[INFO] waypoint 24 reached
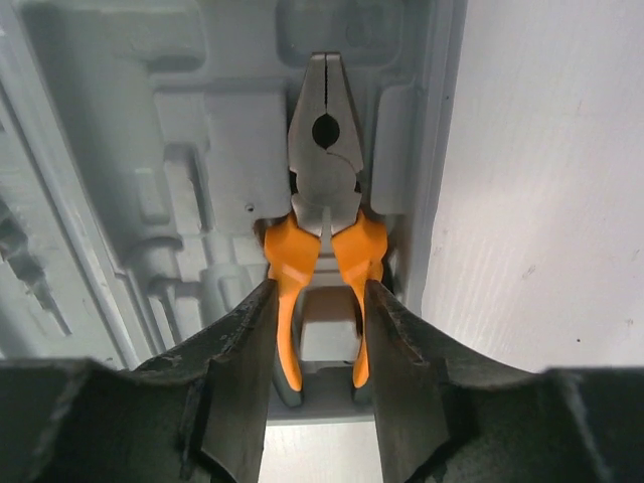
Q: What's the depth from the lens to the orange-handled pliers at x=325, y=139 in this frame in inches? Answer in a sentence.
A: Its depth is about 4.9 inches.
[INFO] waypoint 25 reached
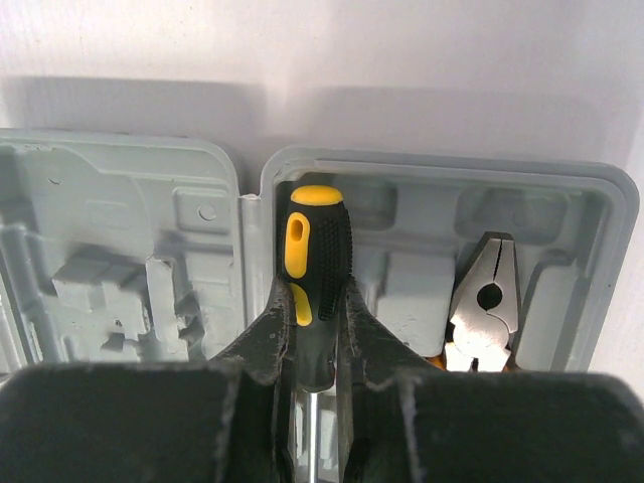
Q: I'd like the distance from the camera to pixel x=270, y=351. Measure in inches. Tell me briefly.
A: 3.2 inches, roughly.
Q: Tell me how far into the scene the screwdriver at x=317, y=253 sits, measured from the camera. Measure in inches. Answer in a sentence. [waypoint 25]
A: I'd estimate 5.3 inches.
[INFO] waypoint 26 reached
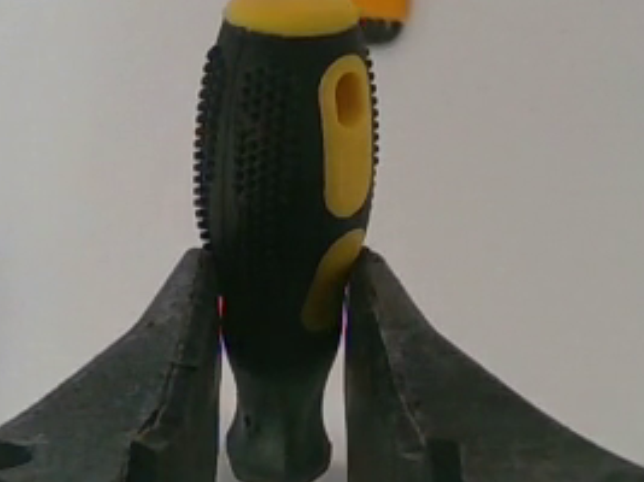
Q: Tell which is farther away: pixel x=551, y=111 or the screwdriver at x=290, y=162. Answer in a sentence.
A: Pixel x=551, y=111 is further away.
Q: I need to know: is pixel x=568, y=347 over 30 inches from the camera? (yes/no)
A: No
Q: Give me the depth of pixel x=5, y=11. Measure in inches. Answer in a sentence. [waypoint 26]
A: I'd estimate 21.6 inches.
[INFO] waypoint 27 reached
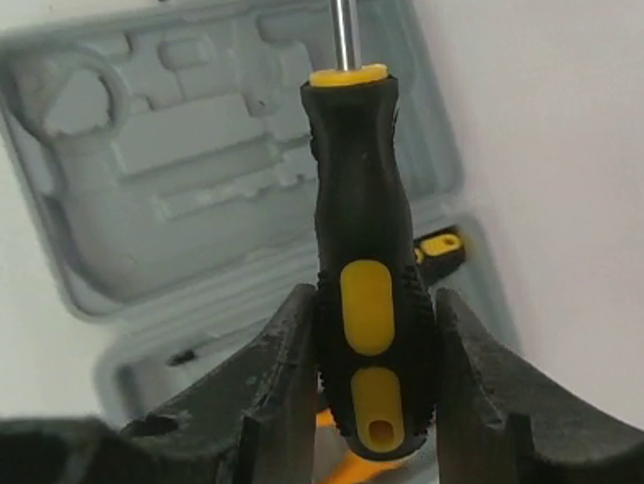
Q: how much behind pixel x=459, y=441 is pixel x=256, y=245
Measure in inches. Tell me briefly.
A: Approximately 8.5 inches.
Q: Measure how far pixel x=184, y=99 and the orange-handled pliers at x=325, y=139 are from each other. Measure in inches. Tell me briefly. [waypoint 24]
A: Just about 1.8 inches.
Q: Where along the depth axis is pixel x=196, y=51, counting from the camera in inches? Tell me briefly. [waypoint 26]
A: Close to 18.8 inches.
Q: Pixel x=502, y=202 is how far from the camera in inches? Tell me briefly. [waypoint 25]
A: Roughly 5.6 inches from the viewpoint.
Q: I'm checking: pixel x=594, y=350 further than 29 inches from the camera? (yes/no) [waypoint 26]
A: No
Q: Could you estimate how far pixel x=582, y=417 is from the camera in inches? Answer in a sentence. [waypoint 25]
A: The depth is 1.3 inches.
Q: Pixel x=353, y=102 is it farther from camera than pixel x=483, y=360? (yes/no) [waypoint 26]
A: No
